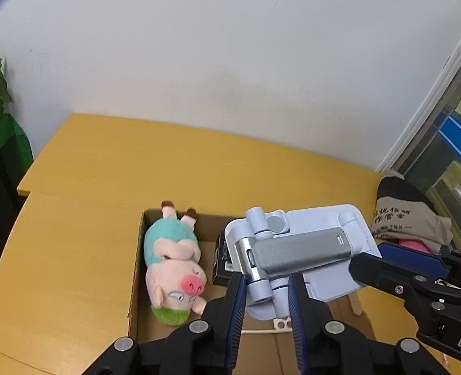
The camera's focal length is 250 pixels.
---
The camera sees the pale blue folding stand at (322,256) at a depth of 13.3 cm.
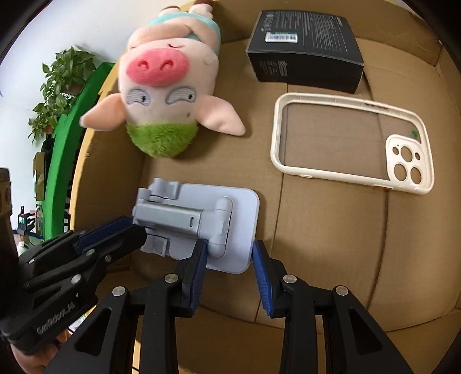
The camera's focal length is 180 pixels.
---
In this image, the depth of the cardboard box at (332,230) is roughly 10.8 cm.
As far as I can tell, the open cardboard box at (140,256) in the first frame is 41.0 cm from the camera.
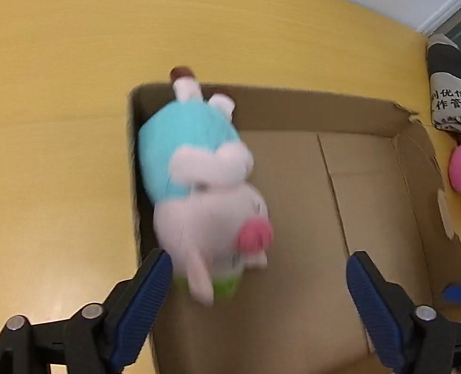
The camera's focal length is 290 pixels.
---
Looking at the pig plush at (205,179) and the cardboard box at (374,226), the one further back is the cardboard box.
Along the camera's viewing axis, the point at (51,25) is 33.4 cm out.
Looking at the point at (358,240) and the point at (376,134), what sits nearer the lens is the point at (358,240).
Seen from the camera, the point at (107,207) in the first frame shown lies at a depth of 54.2 cm.
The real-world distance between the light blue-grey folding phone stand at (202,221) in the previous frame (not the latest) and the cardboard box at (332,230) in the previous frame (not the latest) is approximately 9.2 cm.
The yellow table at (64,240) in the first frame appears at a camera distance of 44.8 cm.
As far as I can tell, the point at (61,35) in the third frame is 33.6 cm from the camera.
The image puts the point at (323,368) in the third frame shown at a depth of 29.4 cm.
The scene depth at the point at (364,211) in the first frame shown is 77.3 cm.
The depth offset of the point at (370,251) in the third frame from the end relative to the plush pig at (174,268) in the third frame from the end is -22.4 cm.
